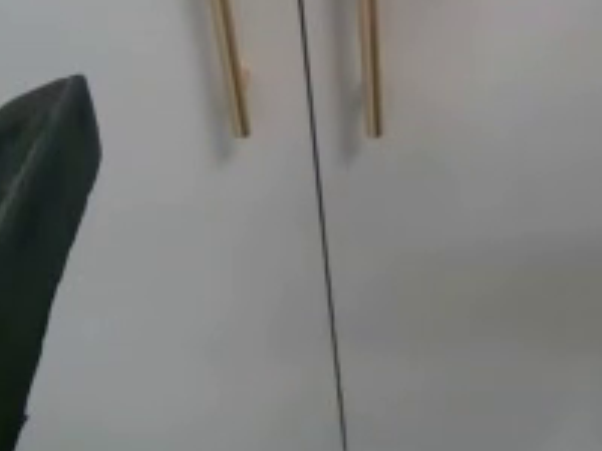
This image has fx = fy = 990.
Q1. Find the real distance, not the image one, between the spot at <118, 220> and the spot at <513, 154>. Measure in millimeters. Roughly is fine. Number only.
A1. 231

Q2. What depth does the camera see the spot at <118, 220> at (millimeters)? Roughly is fine. Number only.
A2. 583

Q3. Work out how far the spot at <152, 175> is from the camera's viewpoint. Measure in millimeters. Roughly is fine. Number only.
A3. 554

Q4. Okay, how far behind the spot at <22, 46> does the spot at <480, 272> sit (millimeters)? Roughly is fine. Number only.
A4. 95

Q5. If you stretched a string from the spot at <115, 335> straight to the spot at <152, 175>, how long would it be (millimeters)? Roughly is fine. Number only.
A5. 165

Q6. Depth order question: does the spot at <513, 154> come after the spot at <115, 335> going away from the camera?
A6. No.

Q7. Tell me the distance between the spot at <480, 272> and the spot at <22, 46>. Measure in millimeters. Roughly is fine. Number only.
A7. 290

Q8. How far back from the lens is the spot at <534, 73> (millimeters)? Roughly is fine. Number only.
A8. 482

